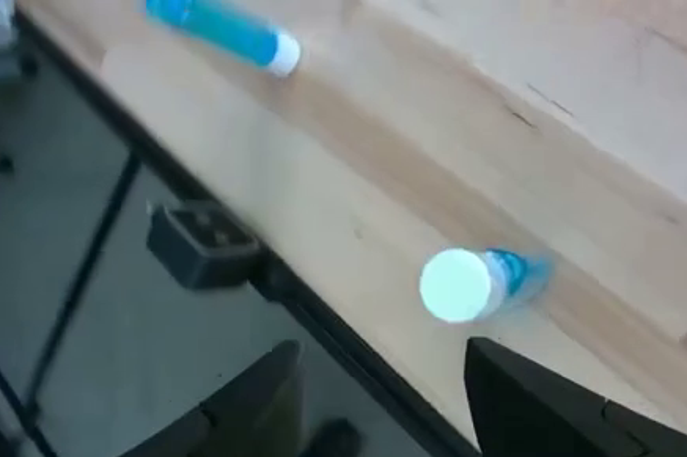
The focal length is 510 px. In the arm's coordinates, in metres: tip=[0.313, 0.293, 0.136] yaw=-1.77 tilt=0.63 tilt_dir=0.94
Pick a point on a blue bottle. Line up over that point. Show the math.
Blue bottle: pixel (469, 283)
Spot straight below the gripper: (477, 322)
Gap right in the picture: about -0.002 m
Gap up in the picture: about 0.012 m
Picture right, in the arm's axes = (cos(yaw), sin(yaw)) = (cos(-1.77), sin(-1.77)) = (-0.198, -0.980)
Picture up, in the arm's axes = (-sin(yaw), cos(yaw)) = (0.980, -0.198)
Move = gap right * picture right + gap up * picture up = -0.002 * (-0.198, -0.980) + 0.012 * (0.980, -0.198) = (0.012, 0.000) m
New position = tip + move = (0.313, 0.293) + (0.012, 0.000) = (0.325, 0.293) m
Distance to move = sqrt(0.012^2 + 0.000^2) = 0.012 m
Lined up already (within 0.02 m)? 0.012 < 0.02, so yes
